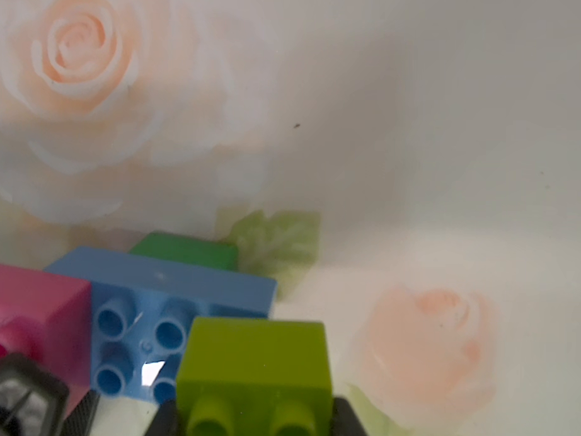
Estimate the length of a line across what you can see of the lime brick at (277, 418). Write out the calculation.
Real size ≈ 2.9 cm
Edges: (181, 414), (330, 421)
Apparent size = √((330 - 181)² + (421 - 414)²) = 149 px
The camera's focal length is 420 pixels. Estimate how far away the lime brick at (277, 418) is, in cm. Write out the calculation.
Distance from the camera = focal length · real size / apparent size = 420 · 2.9 / 149 = 8.2 cm
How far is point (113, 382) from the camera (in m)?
0.122
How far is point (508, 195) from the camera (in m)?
0.129
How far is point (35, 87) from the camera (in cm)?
15.9
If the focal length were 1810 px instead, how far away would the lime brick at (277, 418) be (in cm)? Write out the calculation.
Distance from the camera = focal length · real size / apparent size = 1810 · 2.9 / 149 = 35.2 cm
